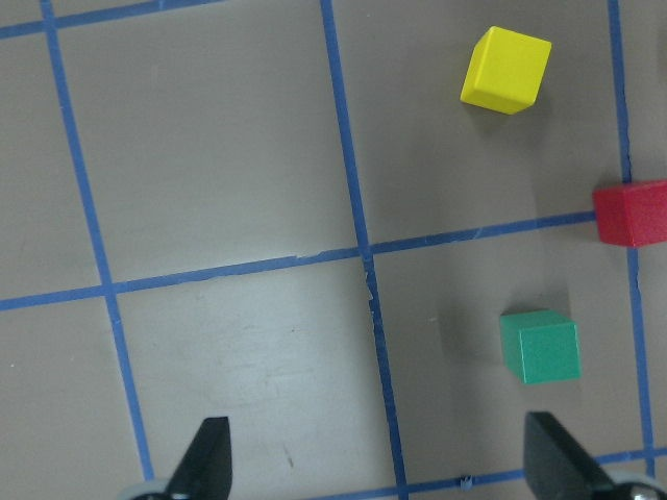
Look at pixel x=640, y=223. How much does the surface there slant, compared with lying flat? 1°
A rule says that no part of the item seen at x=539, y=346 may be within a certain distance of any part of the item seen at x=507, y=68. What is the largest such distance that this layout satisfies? 6.8 inches
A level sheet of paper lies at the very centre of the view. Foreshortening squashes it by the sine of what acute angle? 83°
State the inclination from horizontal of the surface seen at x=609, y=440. 0°
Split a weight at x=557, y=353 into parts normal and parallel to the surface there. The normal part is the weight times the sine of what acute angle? 89°
